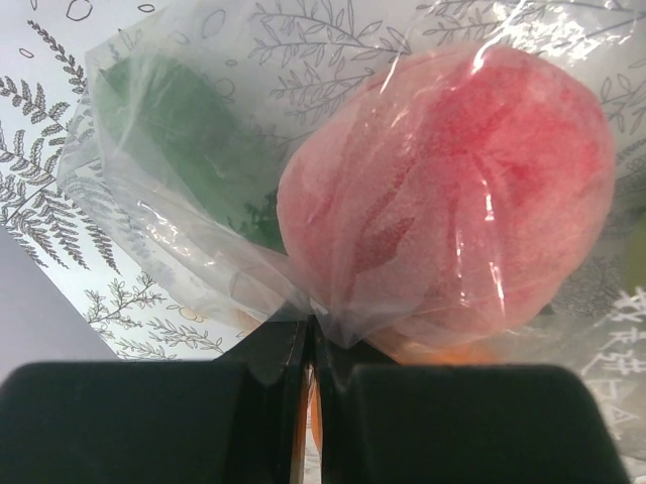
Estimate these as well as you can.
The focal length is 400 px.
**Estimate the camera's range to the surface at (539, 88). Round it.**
about 0.09m

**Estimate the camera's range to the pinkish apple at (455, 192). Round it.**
about 0.09m

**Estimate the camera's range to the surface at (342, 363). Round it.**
about 0.08m

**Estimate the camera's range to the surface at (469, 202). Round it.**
about 0.09m

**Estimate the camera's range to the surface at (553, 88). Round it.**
about 0.09m

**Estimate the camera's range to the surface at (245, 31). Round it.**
about 0.12m

